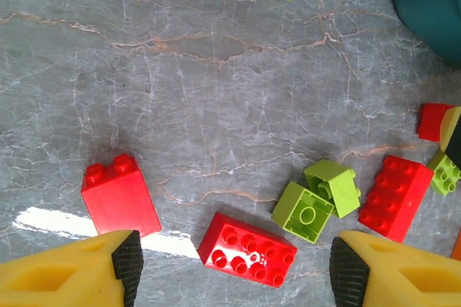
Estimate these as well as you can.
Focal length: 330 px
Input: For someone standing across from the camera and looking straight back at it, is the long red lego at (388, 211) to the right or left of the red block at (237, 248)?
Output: left
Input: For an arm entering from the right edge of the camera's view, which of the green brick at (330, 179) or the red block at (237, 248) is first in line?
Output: the green brick
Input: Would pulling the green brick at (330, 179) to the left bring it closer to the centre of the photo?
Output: yes
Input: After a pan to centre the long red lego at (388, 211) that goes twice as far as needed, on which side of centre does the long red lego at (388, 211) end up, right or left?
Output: left
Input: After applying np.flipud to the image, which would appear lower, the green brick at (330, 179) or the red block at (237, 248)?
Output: the green brick
